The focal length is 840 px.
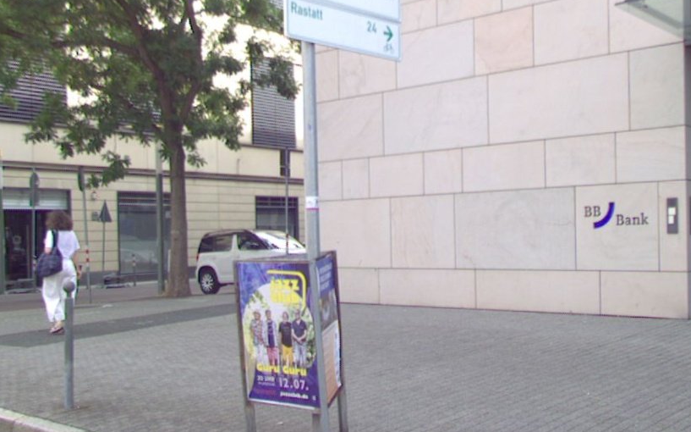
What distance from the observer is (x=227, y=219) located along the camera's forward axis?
1462 inches

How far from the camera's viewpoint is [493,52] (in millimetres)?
12210

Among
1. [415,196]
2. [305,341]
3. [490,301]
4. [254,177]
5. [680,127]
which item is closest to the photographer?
[305,341]

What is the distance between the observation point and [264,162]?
128 feet

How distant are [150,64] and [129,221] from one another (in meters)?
15.4

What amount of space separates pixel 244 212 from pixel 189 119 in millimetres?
17587

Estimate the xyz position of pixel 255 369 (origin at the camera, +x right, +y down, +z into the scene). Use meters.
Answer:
(-0.88, 1.47, 8.27)

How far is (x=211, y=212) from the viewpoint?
36.4 metres

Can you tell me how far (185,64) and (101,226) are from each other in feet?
51.7

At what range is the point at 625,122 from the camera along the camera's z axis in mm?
10874

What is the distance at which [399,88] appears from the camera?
13.4m

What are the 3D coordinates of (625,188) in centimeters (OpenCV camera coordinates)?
(364, -34, 1086)

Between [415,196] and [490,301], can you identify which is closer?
[490,301]

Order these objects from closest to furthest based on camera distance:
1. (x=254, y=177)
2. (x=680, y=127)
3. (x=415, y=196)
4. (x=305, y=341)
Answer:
1. (x=305, y=341)
2. (x=680, y=127)
3. (x=415, y=196)
4. (x=254, y=177)

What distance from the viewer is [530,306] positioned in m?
11.8

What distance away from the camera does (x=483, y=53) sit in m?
12.3

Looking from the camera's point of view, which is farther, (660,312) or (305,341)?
(660,312)

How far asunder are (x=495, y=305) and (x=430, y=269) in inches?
49.0

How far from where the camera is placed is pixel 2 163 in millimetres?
28972

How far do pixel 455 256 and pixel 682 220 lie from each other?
3.46m

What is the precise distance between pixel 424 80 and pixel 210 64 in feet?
29.0

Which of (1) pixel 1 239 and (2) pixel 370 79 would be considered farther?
(1) pixel 1 239

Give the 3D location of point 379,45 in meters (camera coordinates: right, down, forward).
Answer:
(0.22, -1.05, 5.42)
